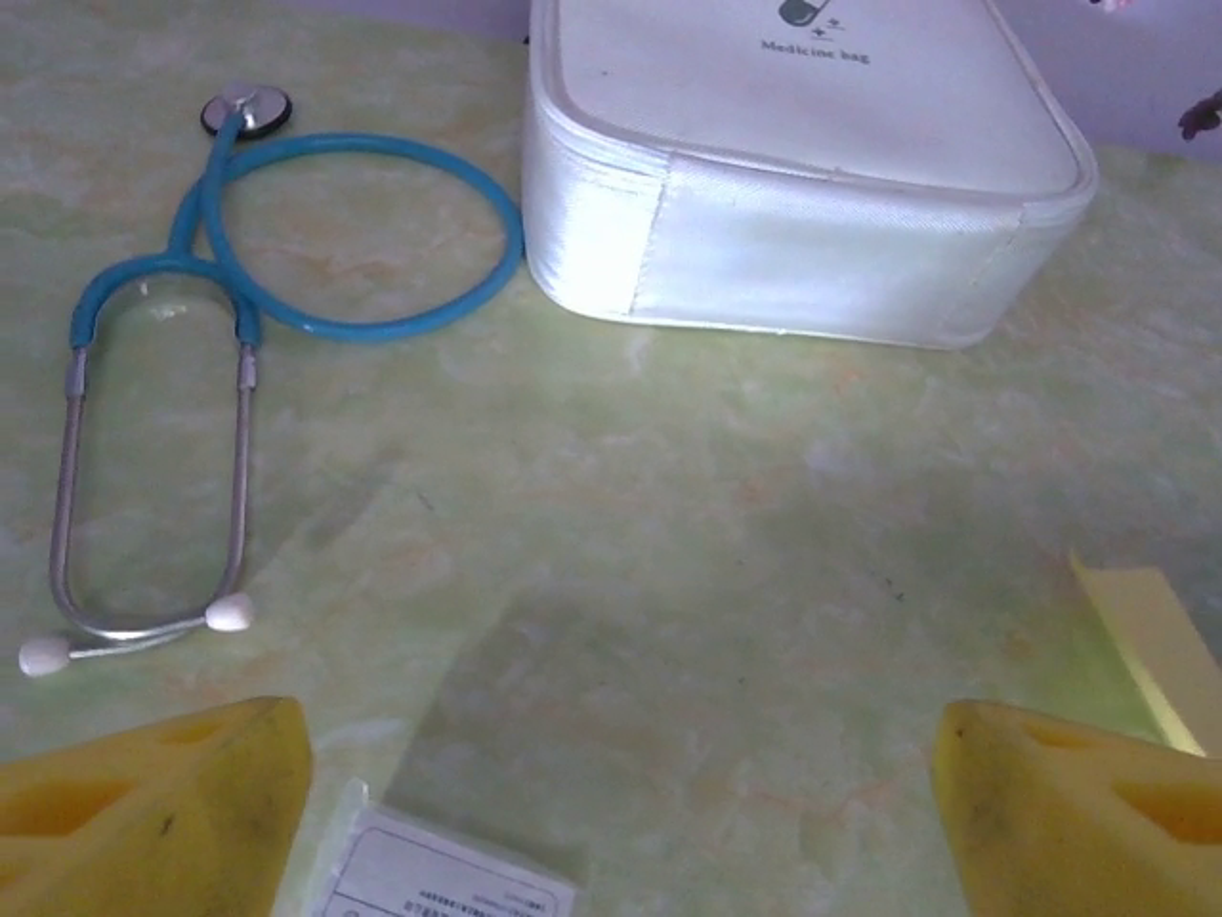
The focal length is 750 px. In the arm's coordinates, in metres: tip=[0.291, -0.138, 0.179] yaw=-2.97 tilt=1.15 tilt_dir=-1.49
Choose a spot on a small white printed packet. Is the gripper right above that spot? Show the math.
Small white printed packet: at (449, 875)
Going straight down, the gripper lands at: (515, 867)
Offset right in the picture ≈ -0.019 m
Offset up in the picture ≈ -0.004 m
Picture right, in the arm's axes = (cos(yaw), sin(yaw)) = (cos(-2.97), sin(-2.97)) = (-0.985, -0.171)
Picture up, in the arm's axes = (-sin(yaw), cos(yaw)) = (0.171, -0.985)
Move = offset right × picture right + offset up × picture up = -0.019 × (-0.985, -0.171) + (-0.004) × (0.171, -0.985) = (0.018, 0.007) m
New position = tip + move = (0.291, -0.138) + (0.018, 0.007) = (0.309, -0.131) m
Distance to move = √(0.018² + 0.007²) = 0.019 m
Lined up (within 0.02 m)? 0.019 < 0.02, so yes
